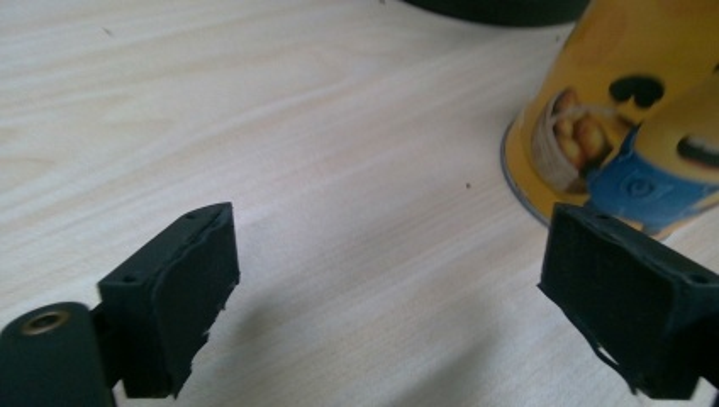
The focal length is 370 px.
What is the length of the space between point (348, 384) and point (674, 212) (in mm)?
110

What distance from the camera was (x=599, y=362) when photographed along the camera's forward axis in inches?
4.33

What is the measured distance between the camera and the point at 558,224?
8.7 centimetres

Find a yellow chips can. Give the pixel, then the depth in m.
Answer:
(626, 109), 0.100 m

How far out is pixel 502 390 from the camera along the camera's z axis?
0.338ft

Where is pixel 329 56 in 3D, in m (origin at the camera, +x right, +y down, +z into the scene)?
(-0.014, -0.069, 0.172)

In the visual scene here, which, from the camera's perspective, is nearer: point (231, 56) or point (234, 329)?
point (234, 329)

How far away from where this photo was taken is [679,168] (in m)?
0.10

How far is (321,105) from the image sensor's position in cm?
15.6

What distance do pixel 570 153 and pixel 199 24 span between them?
0.17 metres

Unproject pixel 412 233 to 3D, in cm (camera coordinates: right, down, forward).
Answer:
(1.8, 1.0, 12.8)

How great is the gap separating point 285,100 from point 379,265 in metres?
0.08

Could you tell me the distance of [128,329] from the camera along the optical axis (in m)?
0.06

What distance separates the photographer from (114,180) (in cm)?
13.0

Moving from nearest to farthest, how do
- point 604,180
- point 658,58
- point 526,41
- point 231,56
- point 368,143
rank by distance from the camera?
point 658,58, point 604,180, point 368,143, point 231,56, point 526,41

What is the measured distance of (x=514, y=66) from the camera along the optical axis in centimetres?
17.8

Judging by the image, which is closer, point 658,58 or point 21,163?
point 658,58

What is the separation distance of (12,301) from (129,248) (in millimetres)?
32
